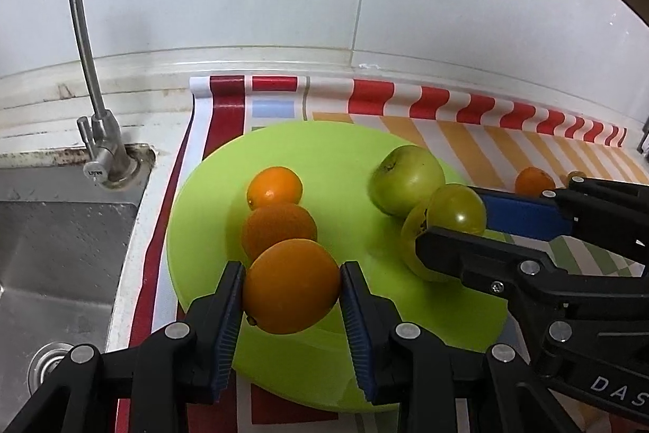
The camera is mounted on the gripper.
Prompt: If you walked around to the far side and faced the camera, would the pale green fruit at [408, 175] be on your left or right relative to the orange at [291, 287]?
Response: Left

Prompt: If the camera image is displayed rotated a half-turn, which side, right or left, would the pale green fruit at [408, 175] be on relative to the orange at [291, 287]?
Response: Left

